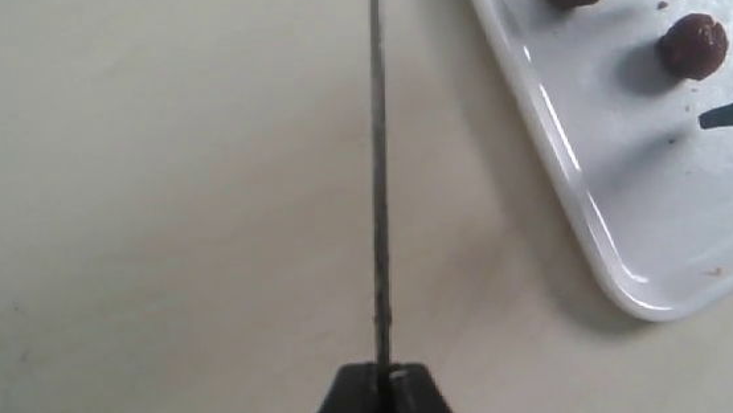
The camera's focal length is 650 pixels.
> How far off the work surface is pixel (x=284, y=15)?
approx. 0 mm
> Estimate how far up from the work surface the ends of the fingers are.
approx. 122 mm
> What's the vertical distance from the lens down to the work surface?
approx. 240 mm
